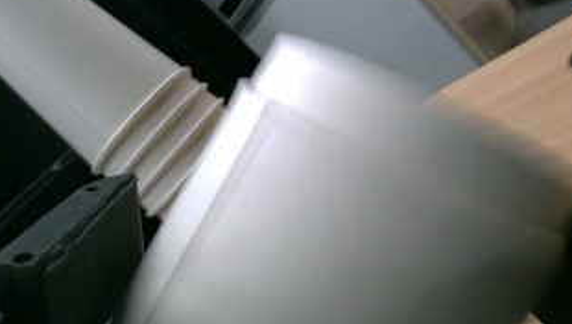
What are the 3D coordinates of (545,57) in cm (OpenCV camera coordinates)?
(25.1, -10.1, 38.9)

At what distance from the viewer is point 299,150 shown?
0.061m

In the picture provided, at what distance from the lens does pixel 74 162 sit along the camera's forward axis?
1.330m

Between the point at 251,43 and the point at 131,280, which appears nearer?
the point at 131,280

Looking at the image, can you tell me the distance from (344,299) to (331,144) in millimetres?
24

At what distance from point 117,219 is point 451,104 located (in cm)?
46.6

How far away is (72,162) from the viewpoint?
1324 mm

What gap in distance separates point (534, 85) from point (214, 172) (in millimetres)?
397

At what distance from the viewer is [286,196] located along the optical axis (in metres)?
0.062

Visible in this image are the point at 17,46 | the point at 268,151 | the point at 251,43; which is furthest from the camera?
the point at 251,43

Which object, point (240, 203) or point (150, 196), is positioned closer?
point (240, 203)

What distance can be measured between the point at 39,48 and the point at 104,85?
38 millimetres

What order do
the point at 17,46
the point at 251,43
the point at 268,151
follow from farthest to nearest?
the point at 251,43 → the point at 17,46 → the point at 268,151

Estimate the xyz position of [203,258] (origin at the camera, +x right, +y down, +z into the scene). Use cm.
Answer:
(-1.3, 1.6, 6.6)

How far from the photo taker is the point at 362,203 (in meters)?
0.060

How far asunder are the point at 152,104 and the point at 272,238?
0.184 m

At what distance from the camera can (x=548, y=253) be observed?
0.071 metres

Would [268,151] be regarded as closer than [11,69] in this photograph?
Yes

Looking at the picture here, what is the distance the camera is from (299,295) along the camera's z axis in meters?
0.063

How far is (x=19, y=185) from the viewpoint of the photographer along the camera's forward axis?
1236mm

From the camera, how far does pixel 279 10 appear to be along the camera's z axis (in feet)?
5.721

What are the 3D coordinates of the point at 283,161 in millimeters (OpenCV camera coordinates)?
(0, 0, 62)

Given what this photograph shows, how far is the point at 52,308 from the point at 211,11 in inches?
73.78
